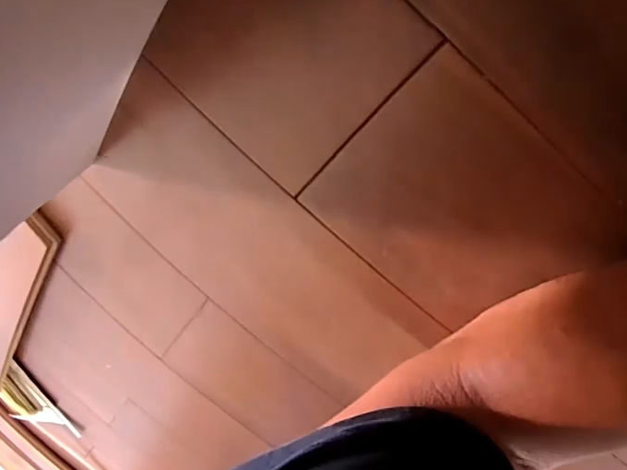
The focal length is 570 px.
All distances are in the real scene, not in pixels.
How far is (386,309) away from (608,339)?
143mm

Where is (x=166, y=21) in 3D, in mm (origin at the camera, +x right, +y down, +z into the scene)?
(-80, -105, 274)

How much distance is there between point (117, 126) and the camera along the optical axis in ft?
1.091

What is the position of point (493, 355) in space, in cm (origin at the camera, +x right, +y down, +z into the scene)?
(7.3, 5.1, 22.5)

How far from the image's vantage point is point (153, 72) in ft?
0.971

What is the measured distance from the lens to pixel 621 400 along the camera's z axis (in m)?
0.191

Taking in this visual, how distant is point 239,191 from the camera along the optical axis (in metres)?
0.318

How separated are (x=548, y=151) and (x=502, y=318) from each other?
77mm

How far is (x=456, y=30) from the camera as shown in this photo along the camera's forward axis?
21.5cm

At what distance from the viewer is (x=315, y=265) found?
1.073 ft

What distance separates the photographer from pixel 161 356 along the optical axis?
1.544ft

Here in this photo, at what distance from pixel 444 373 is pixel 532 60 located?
0.444 feet

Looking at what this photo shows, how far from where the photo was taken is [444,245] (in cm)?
28.2

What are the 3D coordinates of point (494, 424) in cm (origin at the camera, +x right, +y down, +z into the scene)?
(7.1, 8.0, 21.9)

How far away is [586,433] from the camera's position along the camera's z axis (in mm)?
205
